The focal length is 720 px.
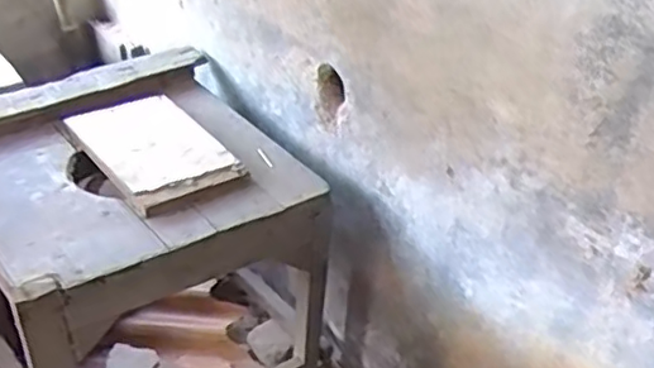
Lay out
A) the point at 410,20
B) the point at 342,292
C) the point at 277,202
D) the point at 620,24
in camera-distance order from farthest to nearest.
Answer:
the point at 342,292
the point at 277,202
the point at 410,20
the point at 620,24

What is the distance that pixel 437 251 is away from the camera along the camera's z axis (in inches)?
37.96

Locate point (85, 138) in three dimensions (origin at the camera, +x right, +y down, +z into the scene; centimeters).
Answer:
(-33.6, -6.3, 107.2)

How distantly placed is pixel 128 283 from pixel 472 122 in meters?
0.449

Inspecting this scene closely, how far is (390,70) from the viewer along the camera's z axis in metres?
0.919

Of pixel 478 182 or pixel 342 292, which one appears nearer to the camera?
pixel 478 182

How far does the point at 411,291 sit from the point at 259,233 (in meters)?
0.249

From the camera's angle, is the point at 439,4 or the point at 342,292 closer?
the point at 439,4

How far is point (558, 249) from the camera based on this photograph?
30.99 inches

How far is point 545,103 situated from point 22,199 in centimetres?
67.4

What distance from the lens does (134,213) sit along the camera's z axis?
3.123 feet

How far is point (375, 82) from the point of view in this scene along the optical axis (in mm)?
946

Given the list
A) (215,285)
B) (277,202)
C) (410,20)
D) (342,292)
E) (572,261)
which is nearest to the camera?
(572,261)

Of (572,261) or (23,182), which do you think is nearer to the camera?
(572,261)

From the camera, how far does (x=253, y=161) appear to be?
104.3cm

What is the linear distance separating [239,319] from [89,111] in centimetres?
47.0

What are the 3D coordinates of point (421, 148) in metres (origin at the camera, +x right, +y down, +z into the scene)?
(0.123, -0.045, 0.918)

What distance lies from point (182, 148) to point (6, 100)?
0.288 metres

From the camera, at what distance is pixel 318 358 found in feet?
4.004

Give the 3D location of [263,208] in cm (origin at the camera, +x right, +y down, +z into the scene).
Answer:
(-8.1, 3.2, 96.6)

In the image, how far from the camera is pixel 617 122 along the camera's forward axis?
0.679 meters

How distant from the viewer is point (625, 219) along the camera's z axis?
2.301 ft

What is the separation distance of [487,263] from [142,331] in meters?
0.692
